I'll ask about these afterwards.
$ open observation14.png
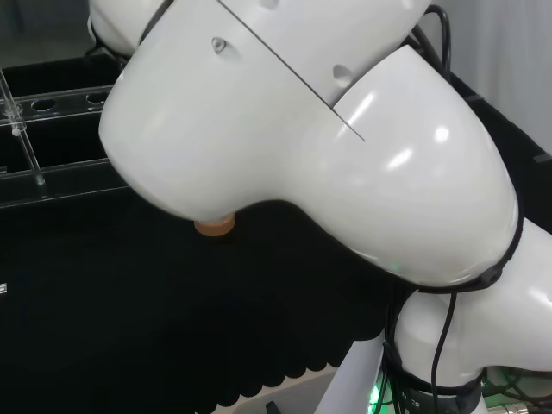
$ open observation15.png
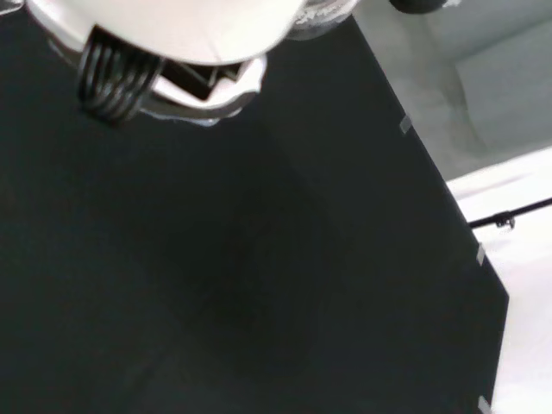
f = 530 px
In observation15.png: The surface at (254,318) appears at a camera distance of 49.9 centimetres.
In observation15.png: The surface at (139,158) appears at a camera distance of 44.9 centimetres.
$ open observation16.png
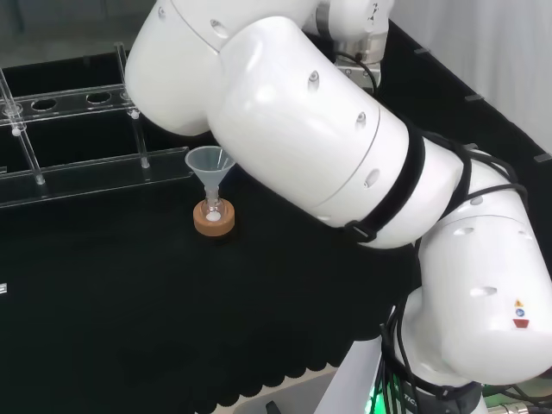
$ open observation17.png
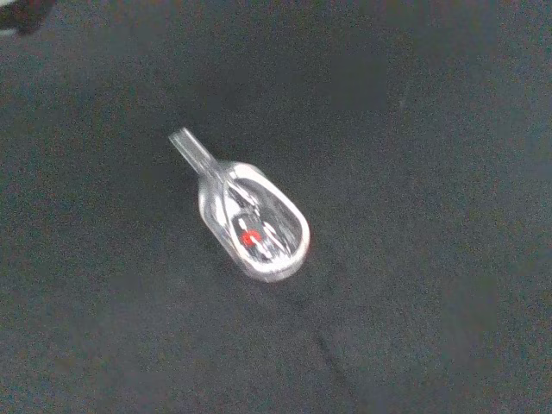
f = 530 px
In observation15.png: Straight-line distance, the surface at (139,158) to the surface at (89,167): 4.8 centimetres.
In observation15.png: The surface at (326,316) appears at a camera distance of 57.8 centimetres.
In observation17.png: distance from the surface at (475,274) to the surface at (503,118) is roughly 11.6 centimetres
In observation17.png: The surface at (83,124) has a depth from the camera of 31.1 centimetres.
